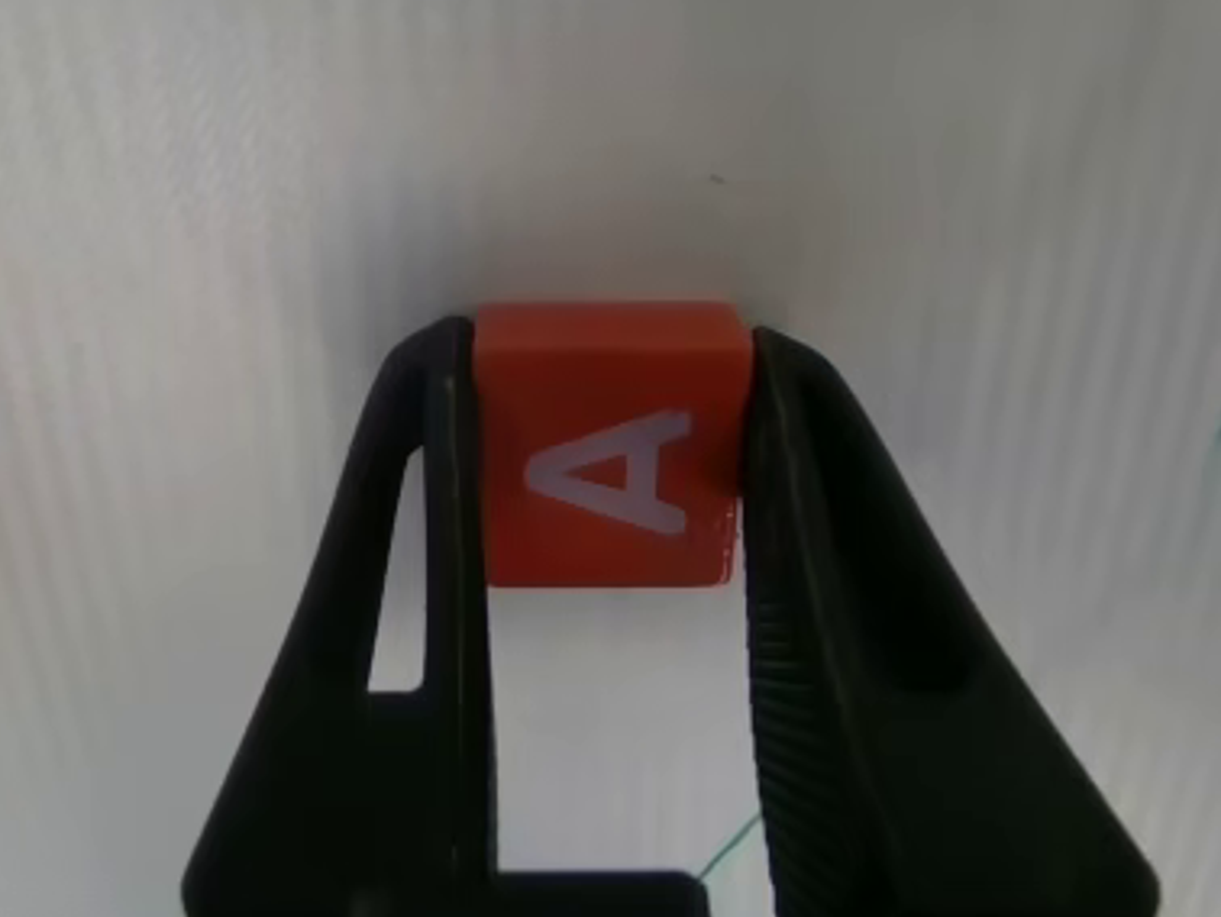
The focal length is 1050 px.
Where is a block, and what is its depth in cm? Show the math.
Pixel: (612, 440)
Endpoints: (612, 305), (612, 586)
Size in the image = 586 - 305 = 281 px
Actual size ~ 3.2 cm
Depth = focal length * actual size / size in the image = 1050 * 3.2 / 281 = 12.0 cm
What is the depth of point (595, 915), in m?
0.060
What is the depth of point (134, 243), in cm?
11.8
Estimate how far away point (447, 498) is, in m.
0.096
